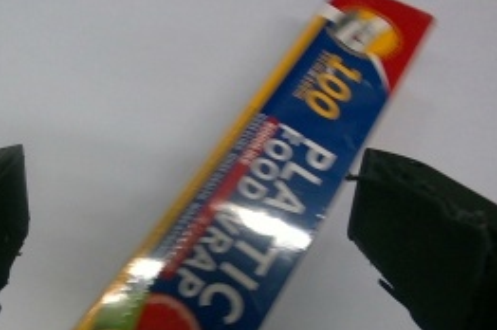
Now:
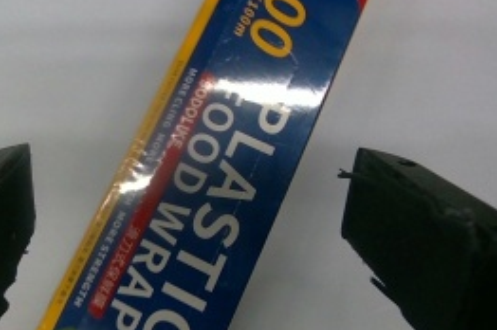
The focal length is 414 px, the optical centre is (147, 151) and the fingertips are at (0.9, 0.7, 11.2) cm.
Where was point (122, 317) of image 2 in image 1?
[186, 283]
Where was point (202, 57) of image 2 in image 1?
[269, 107]
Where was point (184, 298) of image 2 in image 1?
[240, 277]
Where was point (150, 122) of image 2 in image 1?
[223, 144]
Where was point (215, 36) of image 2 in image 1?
[280, 95]
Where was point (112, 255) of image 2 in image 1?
[184, 233]
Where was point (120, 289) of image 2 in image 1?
[186, 260]
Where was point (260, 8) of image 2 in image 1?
[315, 83]
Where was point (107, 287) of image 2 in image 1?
[176, 256]
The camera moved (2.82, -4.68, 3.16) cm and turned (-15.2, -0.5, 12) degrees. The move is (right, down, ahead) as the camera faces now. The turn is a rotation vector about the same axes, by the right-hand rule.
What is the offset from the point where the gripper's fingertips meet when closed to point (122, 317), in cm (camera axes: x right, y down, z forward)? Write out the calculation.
In image 1: (186, 283)
Lens distortion: small
Without the rotation = (186, 283) rotated by (15.2, 0.5, -12) degrees = (202, 159)
Disparity in y = 159 - 317 = -158 px
Pixels from centre = 159 - 151 = 8 px
Depth = (focal length · move down - pixels from centre · move ahead) / disparity = (414 · (-4.68) - 8 · 3.16) / (-158) = (-1937.52 - 25.28) / (-158) = -1962.8 / (-158) = 12.4 cm
Right of the camera = (x - centre x) · depth / focal length = (122 - 147) · 12.4 / 414 = -0.7 cm
Down from the camera = (y - centre y) · depth / focal length = (317 - 151) · 12.4 / 414 = 5.0 cm
Offset = (right, down, depth) - fingertips = (-0.7, 5.0, 12.4) - (0.9, 0.7, 11.2) = (-1.6, 4.3, 1.2) cm
If I closed now, would that point be between the fingertips? no
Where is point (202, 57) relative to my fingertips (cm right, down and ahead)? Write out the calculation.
In image 1: (269, 107)
Lens distortion: small
Without the rotation = (269, 107) rotated by (15.2, 0.5, -12) degrees = (257, -37)
Disparity in y = -37 - 57 = -94 px
Pixels from centre = -37 - 151 = -188 px
Depth = (focal length · move down - pixels from centre · move ahead) / disparity = (414 · (-4.68) - (-188) · 3.16) / (-94) = (-1937.52 - (-594.08)) / (-94) = -1343.44 / (-94) = 14.3 cm
Right of the camera = (x - centre x) · depth / focal length = (202 - 147) · 14.3 / 414 = 1.9 cm
Down from the camera = (y - centre y) · depth / focal length = (57 - 151) · 14.3 / 414 = -3.2 cm
Offset = (right, down, depth) - fingertips = (1.9, -3.2, 14.3) - (0.9, 0.7, 11.2) = (1.0, -3.9, 3.1) cm
If I closed now, would that point be between the fingertips? no
